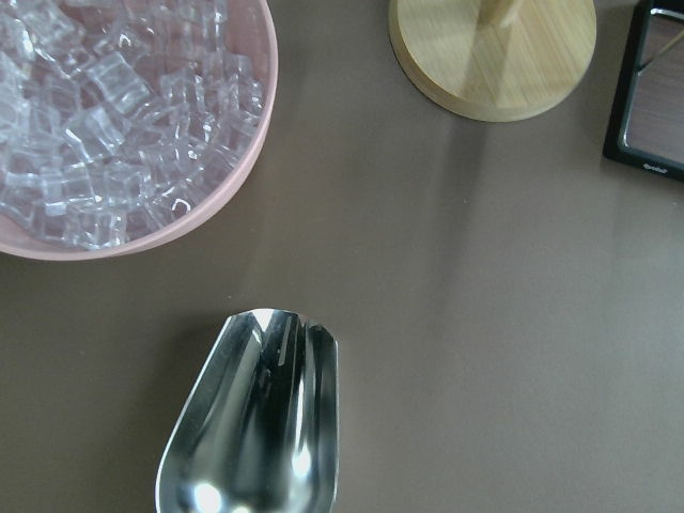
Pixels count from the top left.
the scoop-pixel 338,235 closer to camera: the scoop
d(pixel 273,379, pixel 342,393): 47 mm
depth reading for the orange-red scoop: not in view
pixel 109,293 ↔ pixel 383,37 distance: 260 mm
